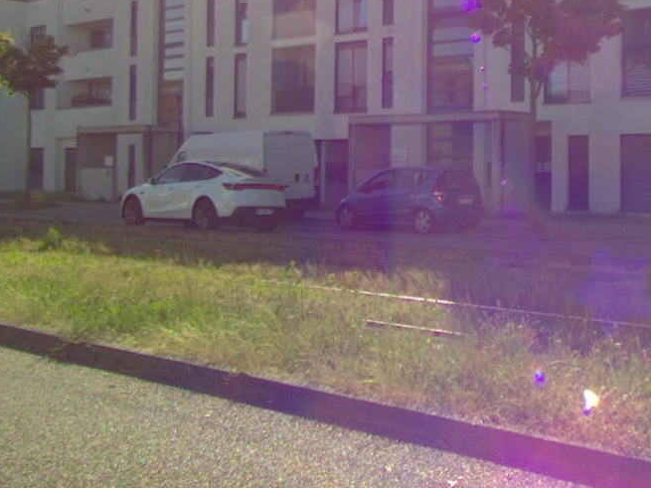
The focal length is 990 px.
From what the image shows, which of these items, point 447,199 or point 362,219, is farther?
point 362,219

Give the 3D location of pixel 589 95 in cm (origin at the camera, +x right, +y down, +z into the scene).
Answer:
(771, -416, 2799)

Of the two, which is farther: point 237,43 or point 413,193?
point 237,43

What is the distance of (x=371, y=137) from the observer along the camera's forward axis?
3114cm

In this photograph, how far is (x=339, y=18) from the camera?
35.6 m

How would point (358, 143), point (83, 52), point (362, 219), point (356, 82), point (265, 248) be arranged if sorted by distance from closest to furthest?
point (265, 248) → point (362, 219) → point (358, 143) → point (356, 82) → point (83, 52)

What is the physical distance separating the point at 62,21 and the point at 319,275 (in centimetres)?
4348

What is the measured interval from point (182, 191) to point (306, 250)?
8094 mm

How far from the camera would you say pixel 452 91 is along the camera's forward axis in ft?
111

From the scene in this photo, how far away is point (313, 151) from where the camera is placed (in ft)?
91.0

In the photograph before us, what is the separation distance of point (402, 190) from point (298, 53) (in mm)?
17236

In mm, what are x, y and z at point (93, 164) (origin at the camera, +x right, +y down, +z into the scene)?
(-9278, -3244, 42510)

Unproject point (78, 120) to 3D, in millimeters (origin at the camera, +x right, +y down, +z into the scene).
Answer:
(-12064, -6032, 51372)

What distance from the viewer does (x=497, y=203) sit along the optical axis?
31391mm

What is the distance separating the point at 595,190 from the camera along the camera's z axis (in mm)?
27949

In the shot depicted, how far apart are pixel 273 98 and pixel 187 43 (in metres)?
5.84

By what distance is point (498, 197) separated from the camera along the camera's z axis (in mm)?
31411

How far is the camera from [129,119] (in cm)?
4552

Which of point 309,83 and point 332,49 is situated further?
point 309,83

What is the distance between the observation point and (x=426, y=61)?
32.7 metres

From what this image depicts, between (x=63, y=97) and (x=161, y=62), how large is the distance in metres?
10.8

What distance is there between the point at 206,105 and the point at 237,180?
1963cm

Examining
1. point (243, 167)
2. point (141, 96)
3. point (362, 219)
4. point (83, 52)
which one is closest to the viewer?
point (243, 167)
